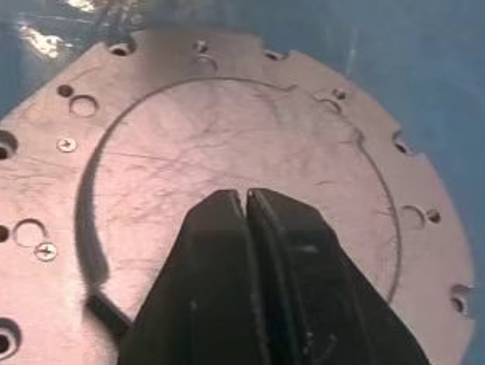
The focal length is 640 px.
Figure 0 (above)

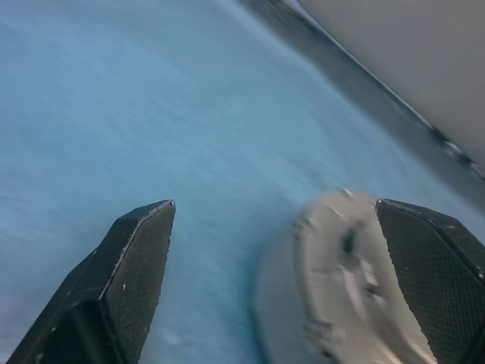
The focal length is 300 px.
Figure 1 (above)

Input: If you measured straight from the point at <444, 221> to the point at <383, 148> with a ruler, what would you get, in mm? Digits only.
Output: 321
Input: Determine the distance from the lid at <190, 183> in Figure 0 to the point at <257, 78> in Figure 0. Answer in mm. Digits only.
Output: 33
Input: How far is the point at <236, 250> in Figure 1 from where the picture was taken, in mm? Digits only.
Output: 138
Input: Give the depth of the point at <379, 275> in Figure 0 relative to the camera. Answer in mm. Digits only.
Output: 115
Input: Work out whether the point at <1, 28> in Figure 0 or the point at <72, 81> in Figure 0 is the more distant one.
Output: point at <1, 28> in Figure 0
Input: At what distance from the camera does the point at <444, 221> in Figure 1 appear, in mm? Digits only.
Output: 75
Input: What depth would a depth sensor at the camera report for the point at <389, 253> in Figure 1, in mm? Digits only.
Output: 97
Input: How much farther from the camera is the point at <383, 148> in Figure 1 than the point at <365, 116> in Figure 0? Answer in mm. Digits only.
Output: 231
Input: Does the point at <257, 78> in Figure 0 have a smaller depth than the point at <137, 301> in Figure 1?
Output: no
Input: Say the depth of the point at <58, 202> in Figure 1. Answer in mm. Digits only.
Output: 107
